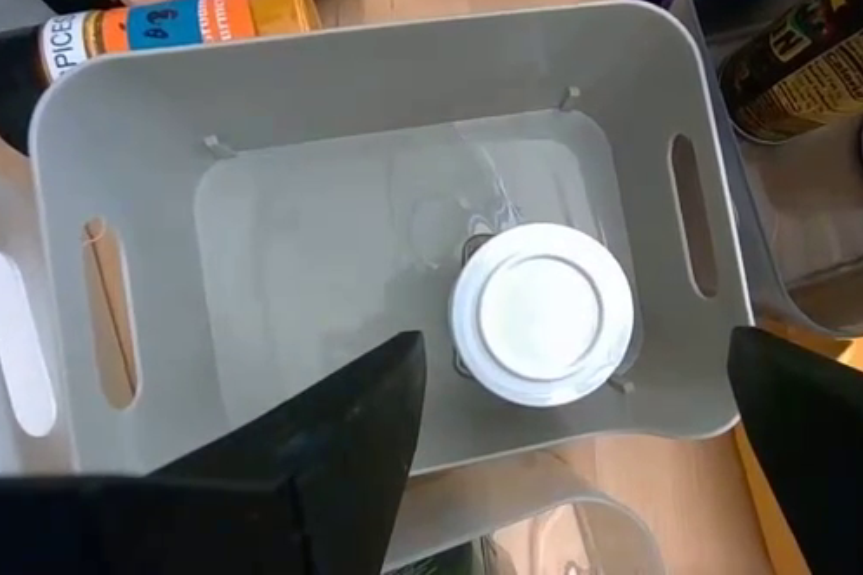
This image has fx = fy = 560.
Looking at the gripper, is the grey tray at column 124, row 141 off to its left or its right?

left

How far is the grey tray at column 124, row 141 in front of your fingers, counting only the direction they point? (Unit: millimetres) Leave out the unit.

85

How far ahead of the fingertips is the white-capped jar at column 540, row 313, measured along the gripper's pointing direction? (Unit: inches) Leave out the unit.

1.1

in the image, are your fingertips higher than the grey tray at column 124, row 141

no

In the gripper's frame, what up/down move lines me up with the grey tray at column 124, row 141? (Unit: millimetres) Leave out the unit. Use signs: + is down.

-29

